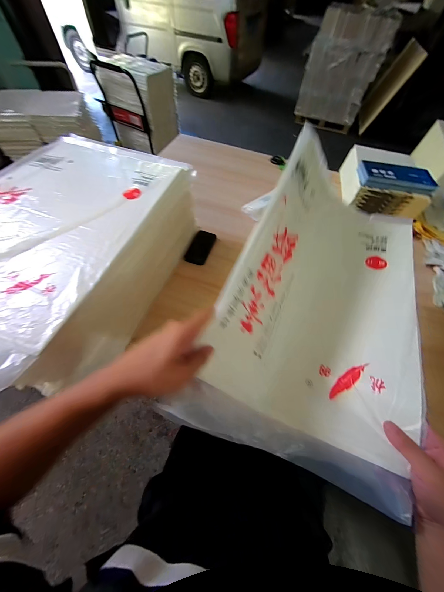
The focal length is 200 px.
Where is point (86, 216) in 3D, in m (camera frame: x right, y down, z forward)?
(-0.288, -0.169, 0.434)

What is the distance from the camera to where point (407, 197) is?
773 millimetres

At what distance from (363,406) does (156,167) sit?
678 mm

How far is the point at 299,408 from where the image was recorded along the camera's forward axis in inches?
13.40

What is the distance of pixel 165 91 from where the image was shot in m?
1.72

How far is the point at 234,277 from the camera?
282 millimetres

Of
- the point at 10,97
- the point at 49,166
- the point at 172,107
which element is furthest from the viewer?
the point at 172,107

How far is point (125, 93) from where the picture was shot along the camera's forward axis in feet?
5.40

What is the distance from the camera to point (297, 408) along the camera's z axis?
342 mm

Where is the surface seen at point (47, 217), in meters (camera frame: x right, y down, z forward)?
(-0.360, -0.162, 0.422)

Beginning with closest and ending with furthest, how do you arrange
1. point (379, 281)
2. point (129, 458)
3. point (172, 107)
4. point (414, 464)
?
point (414, 464), point (379, 281), point (129, 458), point (172, 107)

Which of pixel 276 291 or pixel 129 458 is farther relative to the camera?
pixel 129 458

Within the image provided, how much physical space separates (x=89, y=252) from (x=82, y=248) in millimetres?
17

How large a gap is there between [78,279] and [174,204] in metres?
0.31

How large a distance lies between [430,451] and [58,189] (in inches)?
31.98

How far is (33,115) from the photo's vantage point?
4.720 feet

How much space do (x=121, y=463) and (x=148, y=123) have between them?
244.3 centimetres

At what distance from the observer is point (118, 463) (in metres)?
1.03

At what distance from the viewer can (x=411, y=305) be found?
1.208 ft

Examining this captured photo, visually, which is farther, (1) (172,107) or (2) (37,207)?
(1) (172,107)

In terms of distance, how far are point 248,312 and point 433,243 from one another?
37.75 inches

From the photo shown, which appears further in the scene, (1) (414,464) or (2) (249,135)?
(2) (249,135)

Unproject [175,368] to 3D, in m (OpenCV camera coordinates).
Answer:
(-0.050, 0.079, 0.221)
